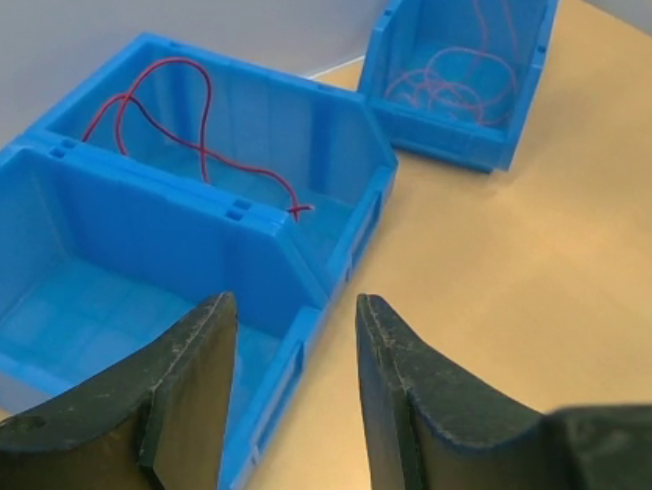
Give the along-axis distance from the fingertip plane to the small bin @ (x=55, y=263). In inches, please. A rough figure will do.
8 in

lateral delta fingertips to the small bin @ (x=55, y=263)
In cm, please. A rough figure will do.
left: 20 cm

